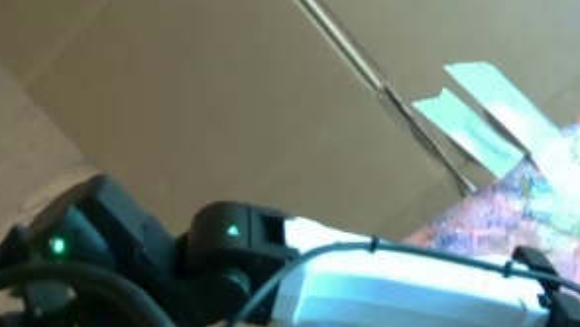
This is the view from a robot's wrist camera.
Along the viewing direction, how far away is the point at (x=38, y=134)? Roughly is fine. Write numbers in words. Nine hundred sixty-five millimetres
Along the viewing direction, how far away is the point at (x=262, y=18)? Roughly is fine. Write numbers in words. Nine hundred eighty-one millimetres
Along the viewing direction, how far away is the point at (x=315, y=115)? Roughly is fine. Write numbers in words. One thousand fourteen millimetres
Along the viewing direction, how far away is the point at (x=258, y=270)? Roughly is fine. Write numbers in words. Four hundred sixteen millimetres
